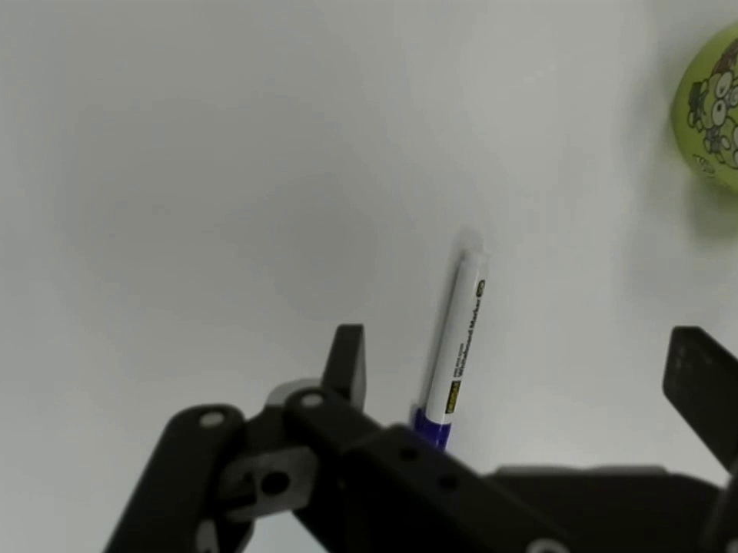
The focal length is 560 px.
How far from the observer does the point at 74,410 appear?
31.8 centimetres

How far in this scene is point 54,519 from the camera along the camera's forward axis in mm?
338

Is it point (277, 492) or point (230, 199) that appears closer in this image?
point (277, 492)

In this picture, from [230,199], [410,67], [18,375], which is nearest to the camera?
[410,67]

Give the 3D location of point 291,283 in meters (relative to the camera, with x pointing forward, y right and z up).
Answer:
(0.295, -0.039, -0.003)

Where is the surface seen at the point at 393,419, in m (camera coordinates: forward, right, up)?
(0.314, 0.014, -0.080)

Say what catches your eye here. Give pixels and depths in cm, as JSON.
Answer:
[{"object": "marker", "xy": [457, 338], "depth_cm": 29.1}]

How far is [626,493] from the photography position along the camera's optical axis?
0.089m

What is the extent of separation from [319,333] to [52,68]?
0.175 meters

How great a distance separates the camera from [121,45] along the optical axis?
0.876 feet

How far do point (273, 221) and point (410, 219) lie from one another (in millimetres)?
68

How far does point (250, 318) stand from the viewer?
0.301m

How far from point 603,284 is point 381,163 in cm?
13.2

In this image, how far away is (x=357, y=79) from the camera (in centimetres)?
26.6

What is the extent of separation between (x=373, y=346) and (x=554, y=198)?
4.79 inches

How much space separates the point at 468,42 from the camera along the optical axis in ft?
0.853

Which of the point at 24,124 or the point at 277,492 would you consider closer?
the point at 277,492

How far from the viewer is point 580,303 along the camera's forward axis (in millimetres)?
292
